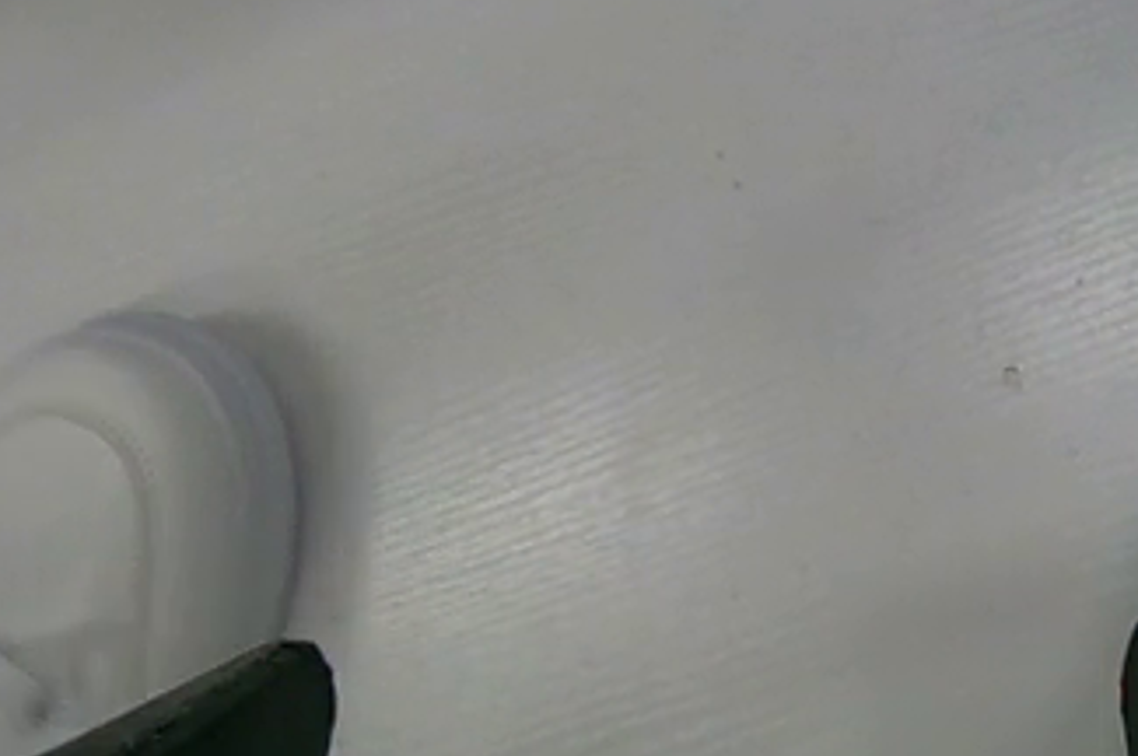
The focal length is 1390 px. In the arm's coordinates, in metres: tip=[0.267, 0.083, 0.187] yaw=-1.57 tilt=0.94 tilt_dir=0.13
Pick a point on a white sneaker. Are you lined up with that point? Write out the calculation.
White sneaker: pixel (82, 547)
Where the gripper would land, going straight down: (882, 611)
Gap right in the image ≈ -0.174 m
Gap up in the image ≈ 0.017 m
Image right, in the arm's axes = (cos(yaw), sin(yaw)) = (cos(-1.57), sin(-1.57)) = (0.001, -1.000)
Image up, in the arm's axes = (-sin(yaw), cos(yaw)) = (1.000, 0.001)
Move = gap right × image right + gap up × image up = -0.174 × (0.001, -1.000) + 0.017 × (1.000, 0.001) = (0.017, 0.174) m
New position = tip + move = (0.267, 0.083) + (0.017, 0.174) = (0.284, 0.257) m
Length of the move = √(0.017² + 0.174²) = 0.175 m
Lined up (within 0.02 m)? 0.175 ≥ 0.02, so no
